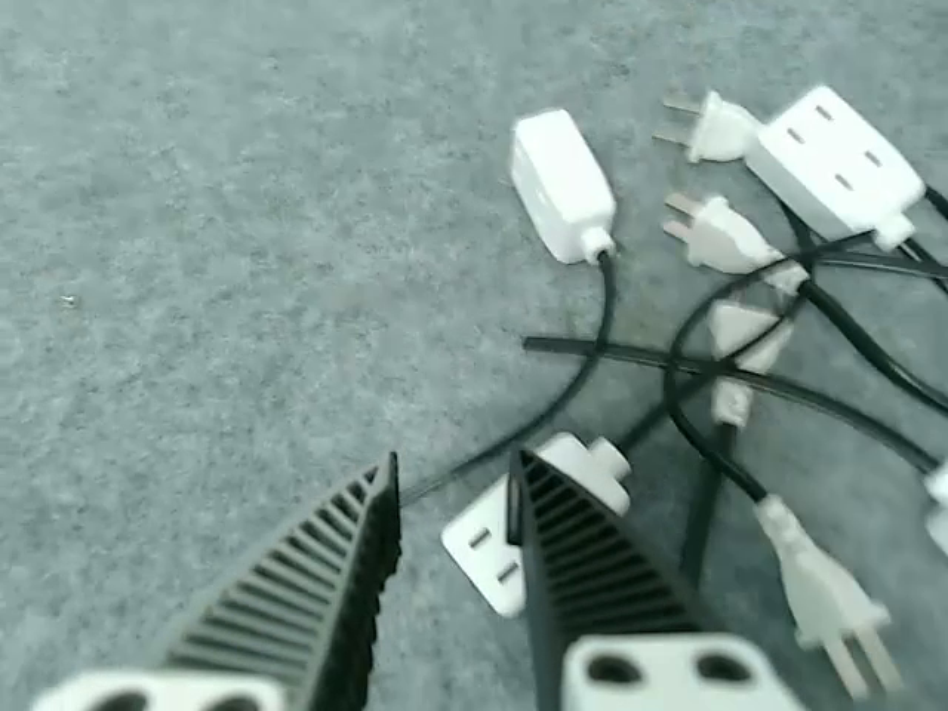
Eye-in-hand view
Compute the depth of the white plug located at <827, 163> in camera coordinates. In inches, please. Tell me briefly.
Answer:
The estimated depth of the white plug located at <827, 163> from the camera is 7.3 inches.
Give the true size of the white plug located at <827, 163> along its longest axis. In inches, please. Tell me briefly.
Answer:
End to end, the white plug located at <827, 163> spans about 1.9 inches.
